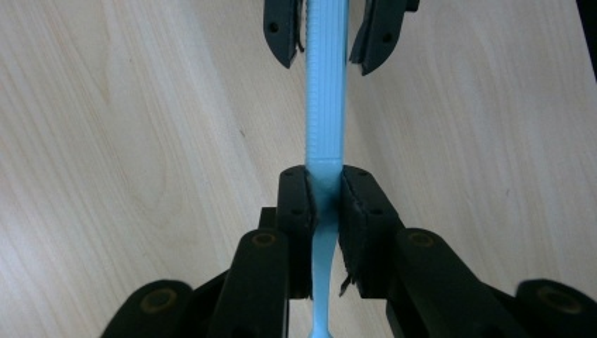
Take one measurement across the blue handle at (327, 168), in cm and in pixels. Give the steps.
Real span ≈ 1.0 cm
Opposite edges: (305, 168), (340, 169)
Span in the image = √((340 − 305)² + (169 − 168)²) = 35 px
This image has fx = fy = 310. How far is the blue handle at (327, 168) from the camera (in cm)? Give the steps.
Depth = focal length × real span ÷ span in the image = 310 × 1.0 ÷ 35 = 8.9 cm
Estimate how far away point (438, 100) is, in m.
0.172
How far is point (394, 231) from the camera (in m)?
0.072
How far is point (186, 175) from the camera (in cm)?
18.7
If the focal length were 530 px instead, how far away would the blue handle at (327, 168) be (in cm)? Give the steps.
Depth = focal length × real span ÷ span in the image = 530 × 1.0 ÷ 35 = 15.1 cm
